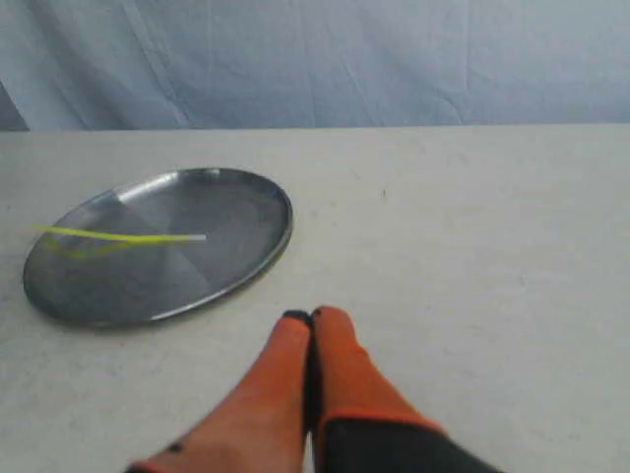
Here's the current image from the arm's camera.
plate position in the image: <247, 211>
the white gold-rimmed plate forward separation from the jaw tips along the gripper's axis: no white gold-rimmed plate in view
the stick at <119, 237> sideways correction: 19.9 cm to the left
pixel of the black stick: not in the image
